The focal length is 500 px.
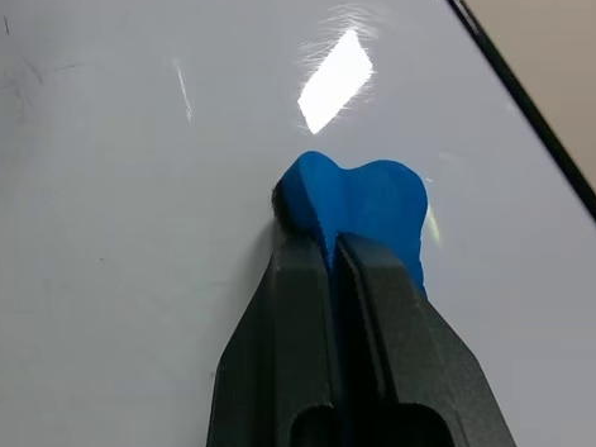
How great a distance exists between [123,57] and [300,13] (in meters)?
0.05

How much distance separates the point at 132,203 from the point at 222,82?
0.04m

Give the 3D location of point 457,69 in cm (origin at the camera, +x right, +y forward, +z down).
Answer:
(4.0, 12.6, -3.9)

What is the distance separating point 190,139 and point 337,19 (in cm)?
5.1

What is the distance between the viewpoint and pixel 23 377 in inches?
4.08

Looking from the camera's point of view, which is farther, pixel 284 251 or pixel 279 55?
pixel 279 55

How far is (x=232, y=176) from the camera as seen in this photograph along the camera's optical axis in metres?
0.12

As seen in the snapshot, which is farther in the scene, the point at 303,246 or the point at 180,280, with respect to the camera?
the point at 180,280

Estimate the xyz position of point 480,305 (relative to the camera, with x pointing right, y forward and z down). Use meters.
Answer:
(0.039, 0.109, 0.017)

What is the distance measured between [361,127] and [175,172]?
47 millimetres

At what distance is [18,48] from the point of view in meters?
0.13

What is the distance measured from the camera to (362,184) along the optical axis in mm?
105

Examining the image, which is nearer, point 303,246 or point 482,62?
point 303,246

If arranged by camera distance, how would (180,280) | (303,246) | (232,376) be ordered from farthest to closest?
(180,280) → (303,246) → (232,376)

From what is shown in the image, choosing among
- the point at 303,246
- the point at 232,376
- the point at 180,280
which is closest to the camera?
the point at 232,376

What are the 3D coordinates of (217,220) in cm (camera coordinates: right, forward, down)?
(-1.9, 11.5, -0.1)

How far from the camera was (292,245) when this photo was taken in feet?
0.29

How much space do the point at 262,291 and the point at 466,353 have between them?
0.03m

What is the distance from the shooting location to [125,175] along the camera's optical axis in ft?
0.39

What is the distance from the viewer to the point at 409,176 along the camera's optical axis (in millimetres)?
110

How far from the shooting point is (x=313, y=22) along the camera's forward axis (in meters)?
0.13

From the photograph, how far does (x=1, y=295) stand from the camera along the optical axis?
4.30 inches

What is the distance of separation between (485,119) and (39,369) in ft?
0.38
